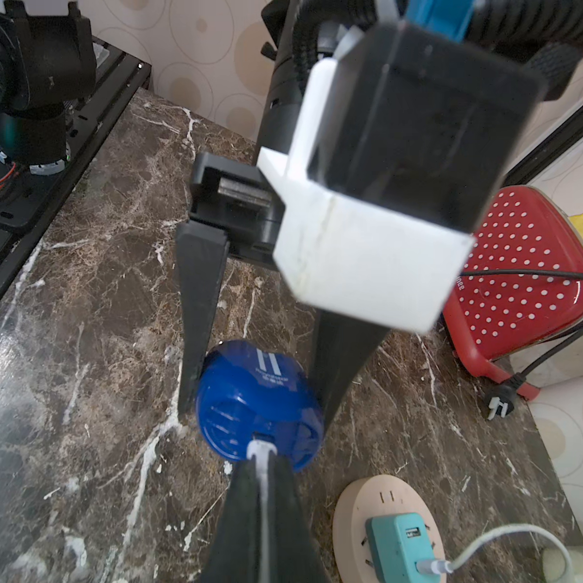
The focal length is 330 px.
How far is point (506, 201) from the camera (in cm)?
50.7
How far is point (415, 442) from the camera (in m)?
0.382
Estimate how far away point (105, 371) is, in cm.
28.3
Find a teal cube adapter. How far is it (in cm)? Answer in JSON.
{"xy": [396, 533], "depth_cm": 23.8}
